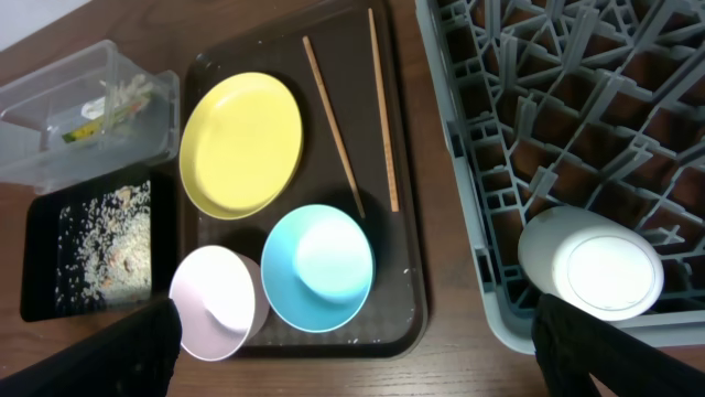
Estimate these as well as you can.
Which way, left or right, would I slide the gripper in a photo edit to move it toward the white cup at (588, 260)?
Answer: right
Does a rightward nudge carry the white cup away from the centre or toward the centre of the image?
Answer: away from the centre
